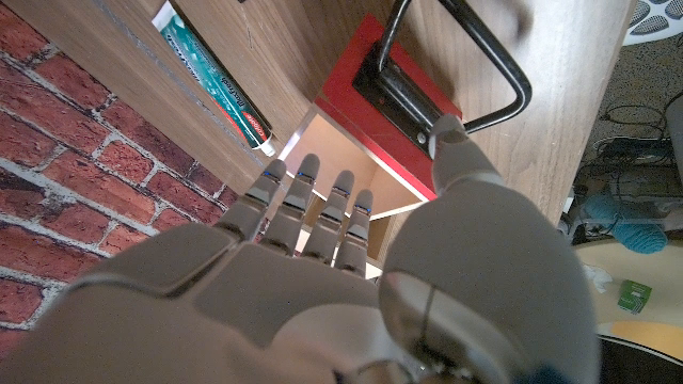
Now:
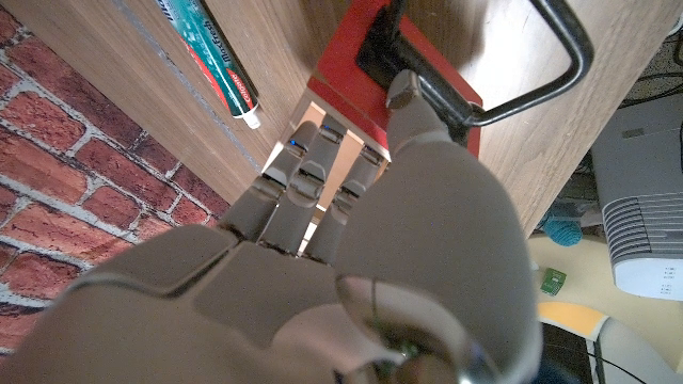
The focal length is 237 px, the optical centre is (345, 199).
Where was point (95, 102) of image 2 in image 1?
[160, 142]
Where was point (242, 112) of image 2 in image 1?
[259, 144]
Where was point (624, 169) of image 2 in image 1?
out of view
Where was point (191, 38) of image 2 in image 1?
[213, 92]
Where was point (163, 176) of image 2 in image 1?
[211, 197]
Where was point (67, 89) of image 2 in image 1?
[140, 134]
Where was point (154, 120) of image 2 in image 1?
[201, 152]
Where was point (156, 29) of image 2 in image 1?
[192, 85]
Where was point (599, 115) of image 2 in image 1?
[579, 124]
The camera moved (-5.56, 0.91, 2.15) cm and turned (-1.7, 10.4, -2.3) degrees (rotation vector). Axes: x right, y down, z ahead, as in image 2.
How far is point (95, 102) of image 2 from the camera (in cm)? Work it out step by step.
Match in image 1: (160, 142)
Lens distortion: small, but non-square pixels can throw off triangulation
Estimated depth ≈ 44.1 cm
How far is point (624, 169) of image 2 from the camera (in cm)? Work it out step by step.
Match in image 1: out of view, so can't triangulate
Estimated depth ≈ 83.0 cm
